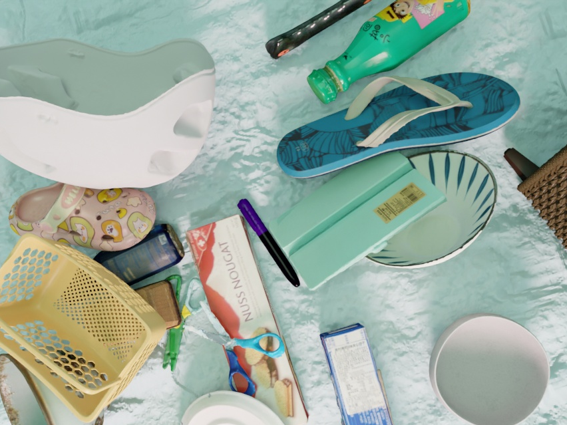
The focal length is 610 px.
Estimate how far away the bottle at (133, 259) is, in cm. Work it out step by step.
Opposite edges: (100, 264), (173, 229)
Actual size across the line of sight ~ 10.3 cm
Size in the image = sqrt((173 - 100)**2 + (264 - 229)**2) = 81 px
Depth = focal length * actual size / size in the image = 610 * 10.3 / 81 = 77.6 cm
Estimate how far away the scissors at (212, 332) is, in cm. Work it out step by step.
Opposite edges: (188, 299), (264, 366)
Actual size across the line of sight ~ 12.2 cm
Size in the image = sqrt((264 - 188)**2 + (366 - 299)**2) = 101 px
Depth = focal length * actual size / size in the image = 610 * 12.2 / 101 = 73.7 cm
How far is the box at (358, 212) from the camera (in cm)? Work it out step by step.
Opposite edges: (290, 262), (418, 172)
Actual size across the line of sight ~ 18.7 cm
Size in the image = sqrt((418 - 290)**2 + (262 - 172)**2) = 156 px
Depth = focal length * actual size / size in the image = 610 * 18.7 / 156 = 73.1 cm
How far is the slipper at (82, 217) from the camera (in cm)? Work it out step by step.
Opposite edges: (9, 212), (154, 222)
Actual size across the line of sight ~ 17.9 cm
Size in the image = sqrt((154 - 9)**2 + (222 - 212)**2) = 145 px
Depth = focal length * actual size / size in the image = 610 * 17.9 / 145 = 75.3 cm
